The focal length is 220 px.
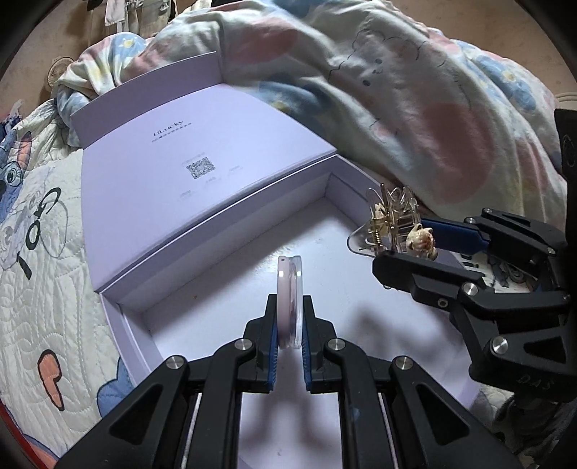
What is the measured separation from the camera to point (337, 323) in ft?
0.536

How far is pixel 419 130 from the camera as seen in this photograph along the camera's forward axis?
192 millimetres

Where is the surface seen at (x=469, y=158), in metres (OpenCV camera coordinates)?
(0.209, -0.098, 0.176)

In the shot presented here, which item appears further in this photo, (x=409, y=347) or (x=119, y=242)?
(x=409, y=347)

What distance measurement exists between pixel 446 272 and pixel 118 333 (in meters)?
0.178

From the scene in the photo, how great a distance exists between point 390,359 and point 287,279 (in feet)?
0.413

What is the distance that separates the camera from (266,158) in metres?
0.168

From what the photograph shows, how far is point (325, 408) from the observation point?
0.420 feet

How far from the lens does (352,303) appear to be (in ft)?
0.565

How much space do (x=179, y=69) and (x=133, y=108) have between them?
81mm

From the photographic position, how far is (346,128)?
232mm

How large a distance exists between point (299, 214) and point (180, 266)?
0.118 metres

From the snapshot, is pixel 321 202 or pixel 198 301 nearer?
pixel 198 301

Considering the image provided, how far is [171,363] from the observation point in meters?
0.063

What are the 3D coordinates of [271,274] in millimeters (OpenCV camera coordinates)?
(-13, 25, 179)

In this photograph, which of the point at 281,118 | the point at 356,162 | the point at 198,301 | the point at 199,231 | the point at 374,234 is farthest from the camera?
the point at 356,162

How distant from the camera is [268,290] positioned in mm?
172
